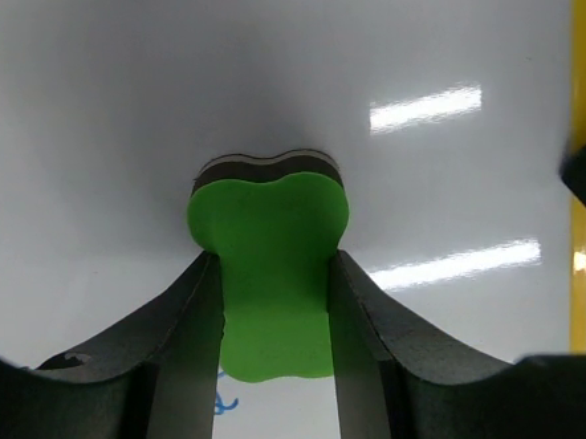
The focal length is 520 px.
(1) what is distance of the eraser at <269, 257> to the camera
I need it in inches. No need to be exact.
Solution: 5 inches.
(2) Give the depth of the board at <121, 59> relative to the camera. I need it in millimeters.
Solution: 132 millimeters.
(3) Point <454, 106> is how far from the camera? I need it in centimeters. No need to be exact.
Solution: 14 centimeters.
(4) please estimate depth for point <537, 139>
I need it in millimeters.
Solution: 145 millimeters.
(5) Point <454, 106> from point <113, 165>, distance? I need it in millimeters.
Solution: 96 millimeters.
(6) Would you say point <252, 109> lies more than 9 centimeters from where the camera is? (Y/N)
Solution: Y.
